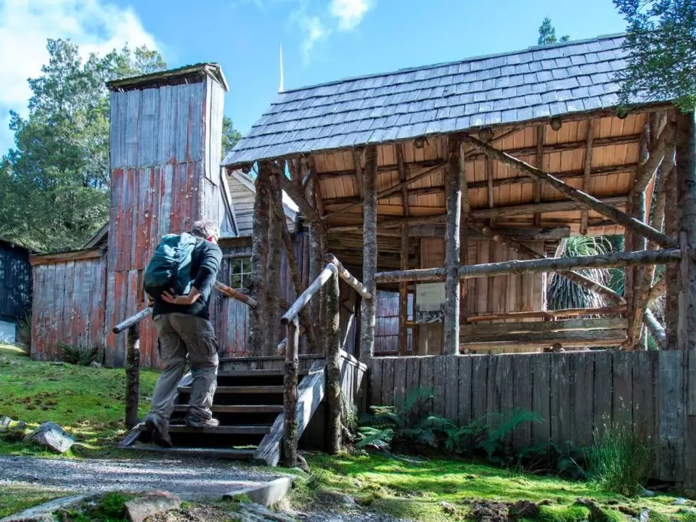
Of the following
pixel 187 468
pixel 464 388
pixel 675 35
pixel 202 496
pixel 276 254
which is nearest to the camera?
pixel 202 496

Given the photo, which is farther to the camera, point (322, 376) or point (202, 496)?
point (322, 376)

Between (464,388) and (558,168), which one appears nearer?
(464,388)

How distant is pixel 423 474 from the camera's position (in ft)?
21.8

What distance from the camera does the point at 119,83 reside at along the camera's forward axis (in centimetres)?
1708

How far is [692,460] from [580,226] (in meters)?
6.52

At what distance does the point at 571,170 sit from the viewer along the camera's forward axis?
12.0 metres

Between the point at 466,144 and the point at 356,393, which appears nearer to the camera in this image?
the point at 356,393

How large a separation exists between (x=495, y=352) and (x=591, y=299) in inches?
240

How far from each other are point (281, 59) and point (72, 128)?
64.7 ft

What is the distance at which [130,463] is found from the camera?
5718 mm

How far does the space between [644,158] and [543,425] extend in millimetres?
5058

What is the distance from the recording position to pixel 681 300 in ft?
25.5

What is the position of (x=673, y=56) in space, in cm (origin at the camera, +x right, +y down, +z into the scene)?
(301, -189, 676)

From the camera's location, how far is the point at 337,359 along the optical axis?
7199mm

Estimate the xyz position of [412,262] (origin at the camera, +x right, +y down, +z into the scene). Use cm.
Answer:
(135, 3, 1512)

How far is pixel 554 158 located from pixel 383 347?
9823mm

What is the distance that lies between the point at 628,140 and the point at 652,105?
294cm

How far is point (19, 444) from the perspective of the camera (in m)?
6.17

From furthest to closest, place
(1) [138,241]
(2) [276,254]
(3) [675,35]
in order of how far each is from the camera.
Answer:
(1) [138,241], (2) [276,254], (3) [675,35]

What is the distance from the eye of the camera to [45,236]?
1194 inches

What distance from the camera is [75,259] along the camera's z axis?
678 inches

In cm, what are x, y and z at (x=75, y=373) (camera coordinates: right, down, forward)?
(-446, 185, 1175)
